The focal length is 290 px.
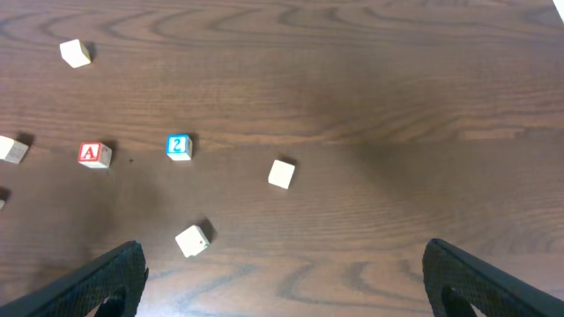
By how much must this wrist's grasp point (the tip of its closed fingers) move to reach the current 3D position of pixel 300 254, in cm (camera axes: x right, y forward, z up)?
(2.9, 31.0, -10.3)

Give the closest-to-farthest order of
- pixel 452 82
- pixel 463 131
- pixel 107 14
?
pixel 463 131 → pixel 452 82 → pixel 107 14

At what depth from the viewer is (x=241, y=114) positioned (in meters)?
0.475

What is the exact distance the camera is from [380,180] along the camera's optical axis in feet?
1.453

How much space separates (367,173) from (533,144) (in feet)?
0.946

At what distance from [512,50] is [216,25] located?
0.560 m

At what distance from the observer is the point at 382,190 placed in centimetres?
43.8

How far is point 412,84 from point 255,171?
1.043 ft

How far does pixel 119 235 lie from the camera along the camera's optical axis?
0.407 metres

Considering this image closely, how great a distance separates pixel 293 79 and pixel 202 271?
339 mm

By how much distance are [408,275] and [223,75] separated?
1.406 feet

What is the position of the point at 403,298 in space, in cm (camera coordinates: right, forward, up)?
(16.9, 38.8, -19.3)

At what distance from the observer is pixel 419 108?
0.487m

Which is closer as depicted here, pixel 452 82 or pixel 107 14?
pixel 452 82

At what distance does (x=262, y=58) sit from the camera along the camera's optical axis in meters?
0.514

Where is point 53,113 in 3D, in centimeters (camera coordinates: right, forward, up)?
(-37.4, 46.8, 7.3)

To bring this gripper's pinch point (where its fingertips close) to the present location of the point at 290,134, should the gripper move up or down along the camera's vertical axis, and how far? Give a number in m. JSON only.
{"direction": "up", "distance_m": 0.072}

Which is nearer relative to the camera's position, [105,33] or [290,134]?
[290,134]

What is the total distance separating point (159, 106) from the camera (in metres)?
0.477

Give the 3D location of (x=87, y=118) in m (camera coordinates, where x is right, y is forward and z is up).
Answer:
(-0.315, 0.467, 0.064)

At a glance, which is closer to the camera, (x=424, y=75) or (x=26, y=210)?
(x=26, y=210)

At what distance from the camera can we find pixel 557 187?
1.464ft

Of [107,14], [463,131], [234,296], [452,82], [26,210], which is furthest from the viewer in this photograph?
[107,14]

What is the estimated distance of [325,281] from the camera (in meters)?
0.394

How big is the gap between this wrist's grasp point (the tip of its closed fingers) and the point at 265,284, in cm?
32.7

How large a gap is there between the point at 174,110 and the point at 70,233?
0.236 m

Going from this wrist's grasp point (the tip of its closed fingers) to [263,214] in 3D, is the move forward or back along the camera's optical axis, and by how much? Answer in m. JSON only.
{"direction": "forward", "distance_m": 0.327}
